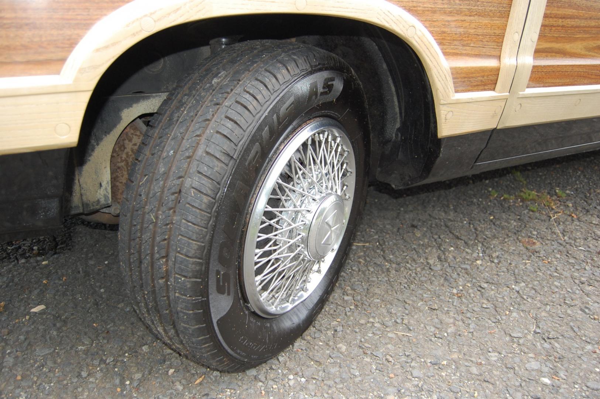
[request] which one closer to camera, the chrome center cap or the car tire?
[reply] The car tire
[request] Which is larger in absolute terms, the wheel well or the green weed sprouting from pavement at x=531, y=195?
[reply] The wheel well
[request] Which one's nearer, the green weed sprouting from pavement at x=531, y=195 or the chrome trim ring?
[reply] The chrome trim ring
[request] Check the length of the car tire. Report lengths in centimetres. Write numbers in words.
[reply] Fifty-five centimetres
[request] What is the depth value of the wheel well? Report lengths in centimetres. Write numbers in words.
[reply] One hundred twenty-nine centimetres
